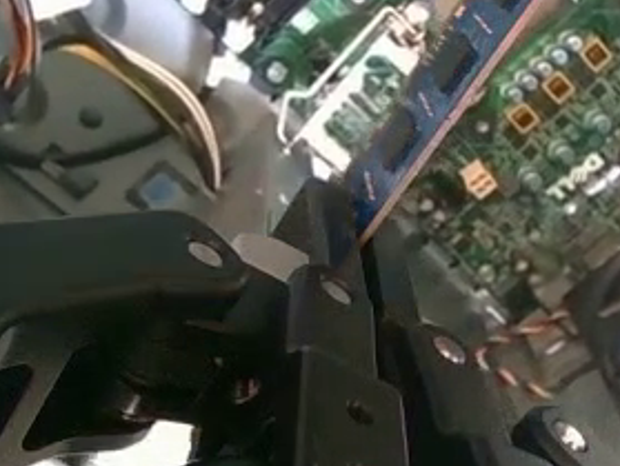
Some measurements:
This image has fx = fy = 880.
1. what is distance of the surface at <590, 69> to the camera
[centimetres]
roughly 35.3 cm
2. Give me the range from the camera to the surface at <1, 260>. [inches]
roughly 3.6 in
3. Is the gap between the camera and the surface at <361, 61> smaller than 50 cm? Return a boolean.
true
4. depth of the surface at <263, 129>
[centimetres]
roughly 36.0 cm
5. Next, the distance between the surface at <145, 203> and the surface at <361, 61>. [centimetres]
roughly 11.6 cm
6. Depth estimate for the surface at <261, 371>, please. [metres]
roughly 0.105 m
